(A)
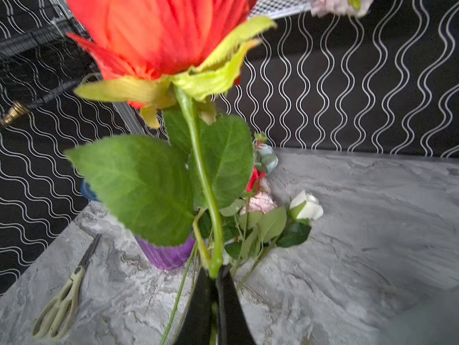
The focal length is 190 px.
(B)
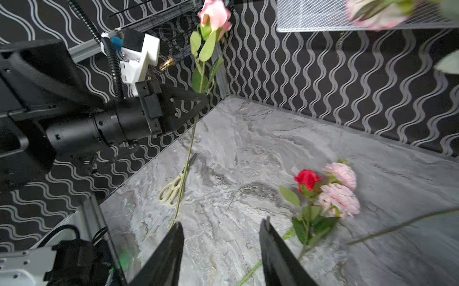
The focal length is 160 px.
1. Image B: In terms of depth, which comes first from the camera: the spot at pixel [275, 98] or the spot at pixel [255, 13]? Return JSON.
{"estimate": "spot at pixel [255, 13]"}
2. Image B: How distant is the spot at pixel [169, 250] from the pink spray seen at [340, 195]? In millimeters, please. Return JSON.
{"estimate_mm": 414}
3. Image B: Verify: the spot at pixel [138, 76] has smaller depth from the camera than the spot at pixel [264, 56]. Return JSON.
{"estimate": true}
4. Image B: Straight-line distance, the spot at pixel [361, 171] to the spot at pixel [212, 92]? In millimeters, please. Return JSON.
{"estimate_mm": 676}
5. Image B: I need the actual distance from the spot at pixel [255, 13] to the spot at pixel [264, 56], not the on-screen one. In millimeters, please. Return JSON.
{"estimate_mm": 137}
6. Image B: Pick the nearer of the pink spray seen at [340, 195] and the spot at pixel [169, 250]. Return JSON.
{"estimate": "spot at pixel [169, 250]"}
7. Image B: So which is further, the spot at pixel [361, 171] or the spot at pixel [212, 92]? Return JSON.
{"estimate": "spot at pixel [212, 92]"}
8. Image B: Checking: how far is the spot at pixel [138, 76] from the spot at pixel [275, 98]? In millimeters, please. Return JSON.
{"estimate_mm": 609}
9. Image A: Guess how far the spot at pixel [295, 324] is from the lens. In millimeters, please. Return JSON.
{"estimate_mm": 288}
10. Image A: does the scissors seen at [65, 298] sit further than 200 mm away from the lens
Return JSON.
{"estimate": true}
